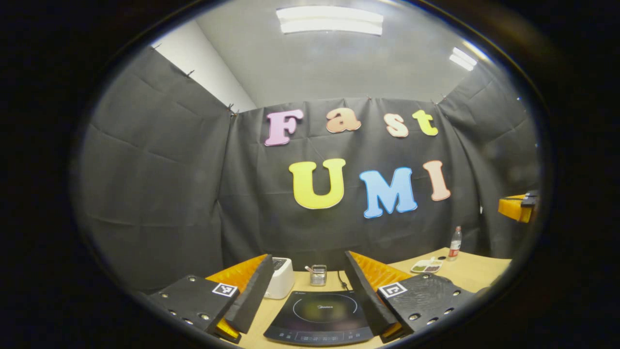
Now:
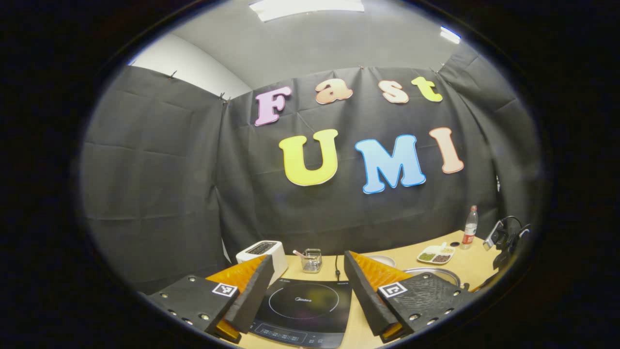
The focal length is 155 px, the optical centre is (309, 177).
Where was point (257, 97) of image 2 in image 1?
[269, 115]
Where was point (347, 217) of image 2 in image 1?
[347, 238]
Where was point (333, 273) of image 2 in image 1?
[340, 285]
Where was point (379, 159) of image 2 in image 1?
[379, 189]
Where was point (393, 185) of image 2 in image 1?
[390, 211]
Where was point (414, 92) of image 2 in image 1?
[414, 126]
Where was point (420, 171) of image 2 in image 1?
[413, 199]
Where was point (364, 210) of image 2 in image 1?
[363, 231]
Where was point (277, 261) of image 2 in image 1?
[286, 277]
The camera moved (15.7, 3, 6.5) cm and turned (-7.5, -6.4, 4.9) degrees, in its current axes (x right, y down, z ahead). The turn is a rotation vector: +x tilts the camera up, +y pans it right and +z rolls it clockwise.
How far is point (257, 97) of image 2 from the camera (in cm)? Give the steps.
In image 1: (269, 115)
Lens distortion: too large to triangulate
Estimated depth: about 107.7 cm
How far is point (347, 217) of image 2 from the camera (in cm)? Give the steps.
In image 1: (347, 238)
Lens distortion: too large to triangulate
Estimated depth: about 81.5 cm
